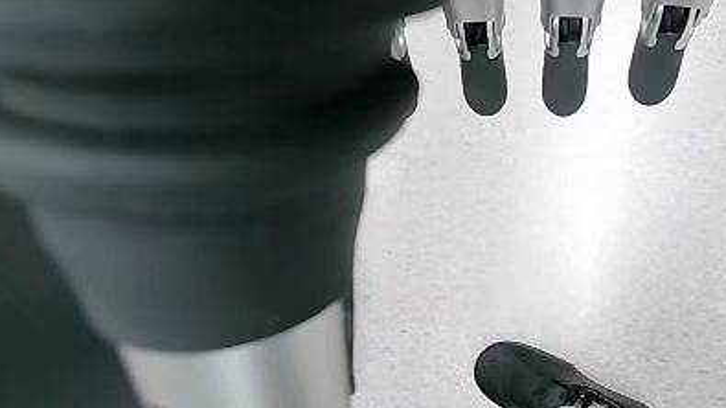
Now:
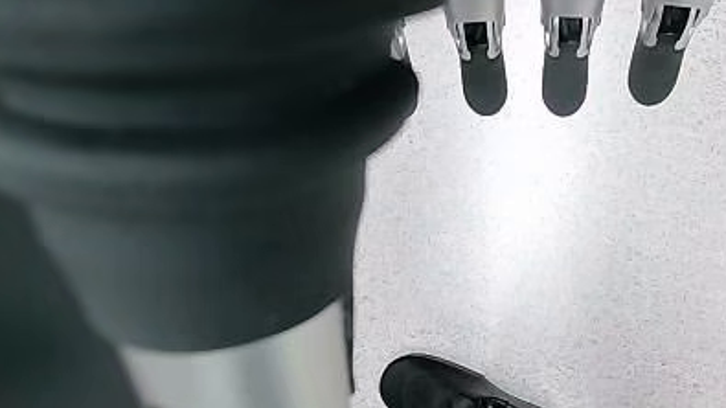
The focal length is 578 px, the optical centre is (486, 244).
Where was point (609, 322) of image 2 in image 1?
[702, 316]
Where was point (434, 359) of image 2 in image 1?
[525, 347]
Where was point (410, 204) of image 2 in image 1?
[503, 197]
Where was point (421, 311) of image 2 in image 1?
[512, 301]
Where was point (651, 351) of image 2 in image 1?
out of view
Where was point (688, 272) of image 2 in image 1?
out of view
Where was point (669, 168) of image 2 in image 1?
out of view
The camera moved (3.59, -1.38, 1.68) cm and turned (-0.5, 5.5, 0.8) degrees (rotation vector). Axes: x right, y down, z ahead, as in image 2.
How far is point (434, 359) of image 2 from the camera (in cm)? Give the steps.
In image 1: (525, 347)
Lens distortion: small
Without the rotation = (525, 347) rotated by (0.5, -5.5, -0.8) degrees = (471, 341)
Parallax in x = 471 − 434 = 37 px
Pixels from centre = 471 − 486 = -15 px
Depth = (focal length × move right − pixels from centre × move ahead) / parallax = (578 × 3.59 − (-15) × 1.68) / 37 = (2075.02 − (-25.2)) / 37 = 2100.22 / 37 = 56.8 cm
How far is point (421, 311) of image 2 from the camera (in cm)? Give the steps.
In image 1: (512, 301)
Lens distortion: small
Without the rotation = (512, 301) rotated by (0.5, -5.5, -0.8) degrees = (457, 296)
Parallax in x = 457 − 421 = 36 px
Pixels from centre = 457 − 486 = -29 px
Depth = (focal length × move right − pixels from centre × move ahead) / parallax = (578 × 3.59 − (-29) × 1.68) / 36 = (2075.02 − (-48.72)) / 36 = 2123.74 / 36 = 59.0 cm
